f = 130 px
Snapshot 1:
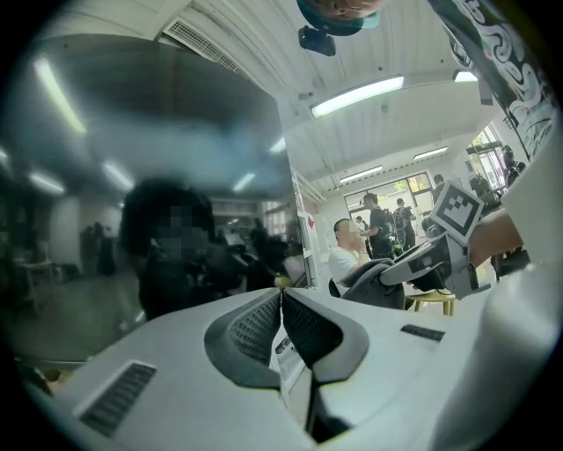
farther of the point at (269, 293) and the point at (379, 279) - The point at (379, 279).
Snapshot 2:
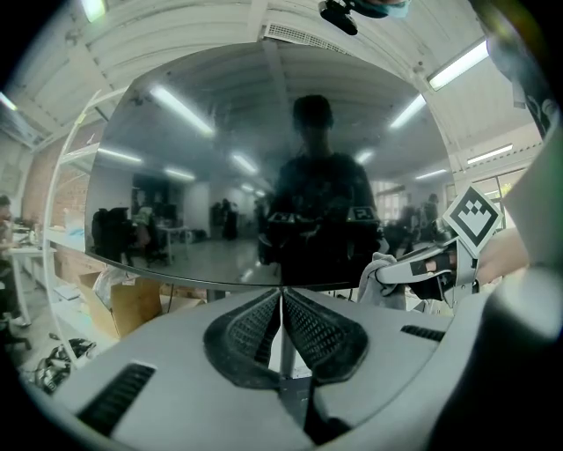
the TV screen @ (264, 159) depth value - 222 mm.
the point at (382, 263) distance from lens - 165 mm.
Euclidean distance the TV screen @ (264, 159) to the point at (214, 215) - 138 mm.
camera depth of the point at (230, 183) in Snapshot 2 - 230 mm.
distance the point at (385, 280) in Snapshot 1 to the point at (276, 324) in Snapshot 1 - 199 mm.
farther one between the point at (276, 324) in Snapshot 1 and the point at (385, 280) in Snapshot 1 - The point at (385, 280) in Snapshot 1.
